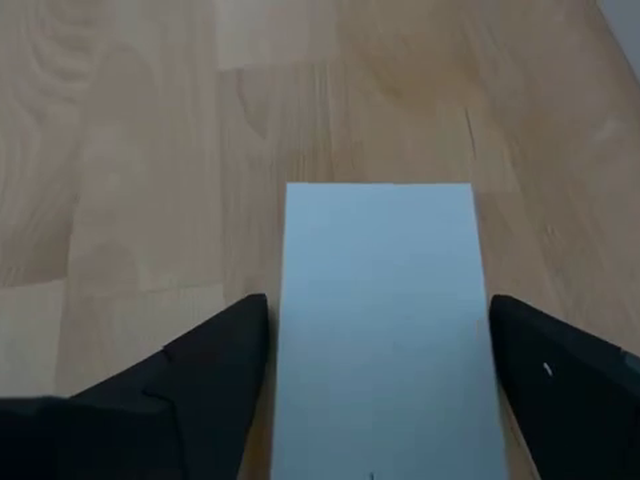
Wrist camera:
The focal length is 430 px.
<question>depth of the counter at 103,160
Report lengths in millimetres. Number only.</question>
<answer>122</answer>
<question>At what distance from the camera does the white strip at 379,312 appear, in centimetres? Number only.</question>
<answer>9.7</answer>
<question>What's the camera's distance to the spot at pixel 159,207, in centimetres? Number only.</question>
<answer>11.4</answer>
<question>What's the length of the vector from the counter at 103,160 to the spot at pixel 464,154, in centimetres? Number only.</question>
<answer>9.9</answer>
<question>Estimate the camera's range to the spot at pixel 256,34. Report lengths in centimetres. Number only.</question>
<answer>13.7</answer>
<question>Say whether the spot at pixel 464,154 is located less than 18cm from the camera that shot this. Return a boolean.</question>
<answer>True</answer>
